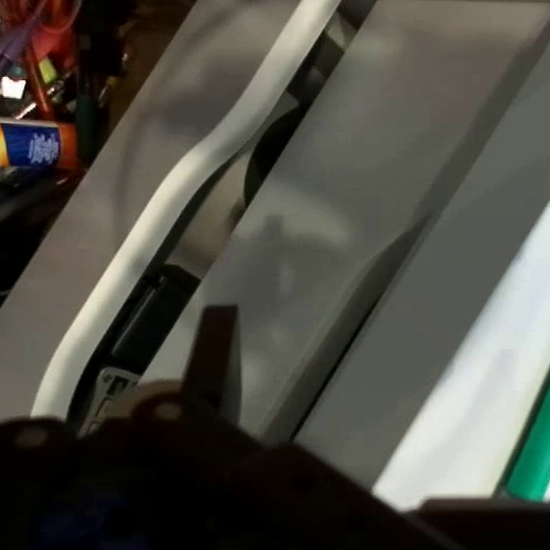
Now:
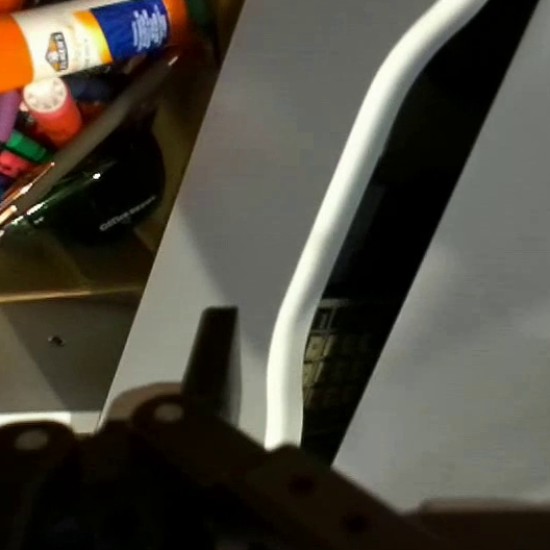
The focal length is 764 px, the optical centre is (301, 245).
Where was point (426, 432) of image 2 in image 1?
hidden
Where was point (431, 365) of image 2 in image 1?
hidden
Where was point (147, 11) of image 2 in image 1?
[44, 136]
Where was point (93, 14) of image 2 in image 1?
[1, 126]
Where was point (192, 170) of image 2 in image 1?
[42, 247]
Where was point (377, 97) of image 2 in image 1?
[164, 192]
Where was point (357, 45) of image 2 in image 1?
[162, 159]
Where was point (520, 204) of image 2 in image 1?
[240, 274]
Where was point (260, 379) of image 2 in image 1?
[34, 392]
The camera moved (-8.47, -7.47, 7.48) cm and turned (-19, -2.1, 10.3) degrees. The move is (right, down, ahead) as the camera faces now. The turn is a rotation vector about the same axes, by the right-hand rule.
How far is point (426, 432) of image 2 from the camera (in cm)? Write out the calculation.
Match in image 1: hidden, so can't triangulate
Depth ≈ 24.0 cm
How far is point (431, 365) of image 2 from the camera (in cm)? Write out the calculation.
Match in image 1: hidden, so can't triangulate
Depth ≈ 24.2 cm
